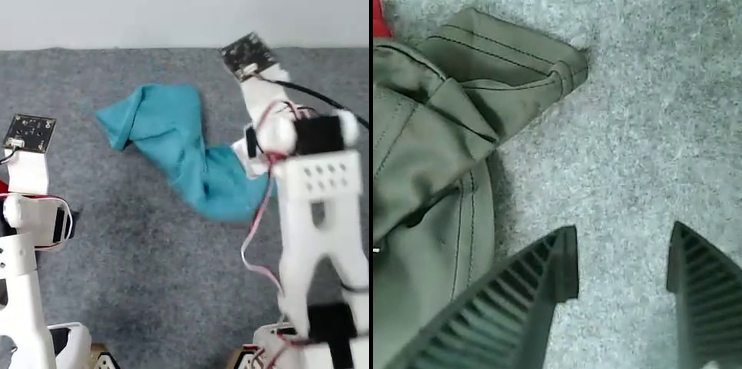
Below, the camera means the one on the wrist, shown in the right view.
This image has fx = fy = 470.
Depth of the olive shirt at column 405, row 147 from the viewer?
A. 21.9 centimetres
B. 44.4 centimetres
A
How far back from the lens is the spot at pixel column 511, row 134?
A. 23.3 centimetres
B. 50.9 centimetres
A
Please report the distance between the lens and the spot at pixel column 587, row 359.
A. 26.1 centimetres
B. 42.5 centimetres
A
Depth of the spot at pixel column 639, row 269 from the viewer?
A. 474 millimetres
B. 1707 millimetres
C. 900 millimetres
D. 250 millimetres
D
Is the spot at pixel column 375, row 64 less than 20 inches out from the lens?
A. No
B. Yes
B
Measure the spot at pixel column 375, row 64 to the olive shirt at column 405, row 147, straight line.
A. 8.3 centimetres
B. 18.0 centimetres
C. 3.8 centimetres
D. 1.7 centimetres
C
